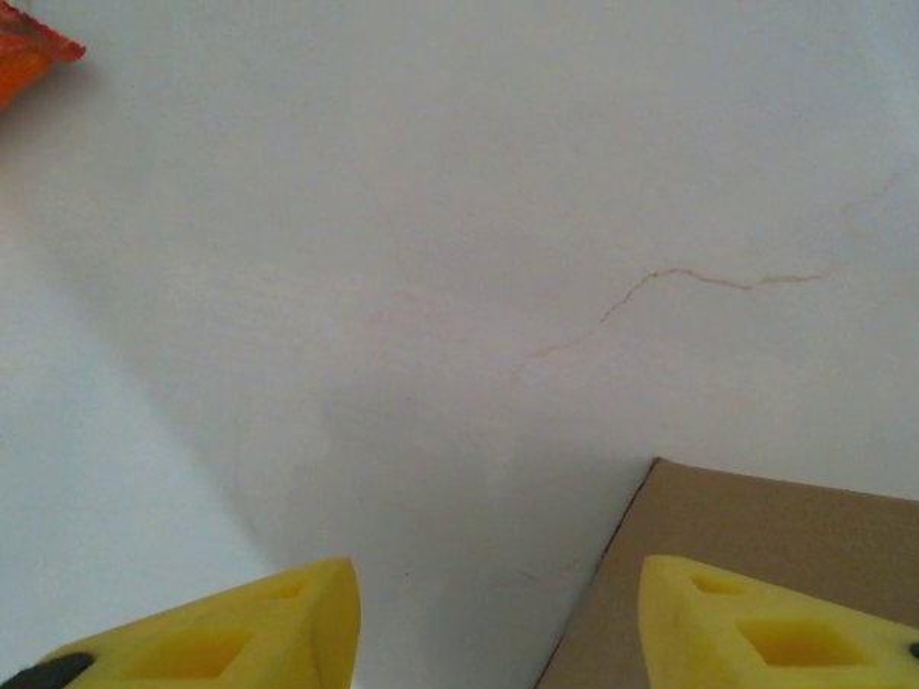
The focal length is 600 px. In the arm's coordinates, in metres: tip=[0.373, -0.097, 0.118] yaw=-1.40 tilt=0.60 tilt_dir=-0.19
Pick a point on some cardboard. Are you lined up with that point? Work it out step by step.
Cardboard: pixel (889, 557)
Where the gripper would land, going straight down: (426, 508)
Gap right in the picture ≈ 0.068 m
Gap up in the picture ≈ 0.001 m
Picture right, in the arm's axes = (cos(yaw), sin(yaw)) = (cos(-1.40), sin(-1.40)) = (0.170, -0.985)
Picture up, in the arm's axes = (-sin(yaw), cos(yaw)) = (0.985, 0.170)
Move = gap right * picture right + gap up * picture up = 0.068 * (0.170, -0.985) + 0.001 * (0.985, 0.170) = (0.013, -0.067) m
New position = tip + move = (0.373, -0.097) + (0.013, -0.067) = (0.386, -0.164) m
Length of the move = sqrt(0.013^2 + (-0.067)^2) = 0.068 m
Lined up (within 0.02 m)? 0.068 >= 0.02, so no
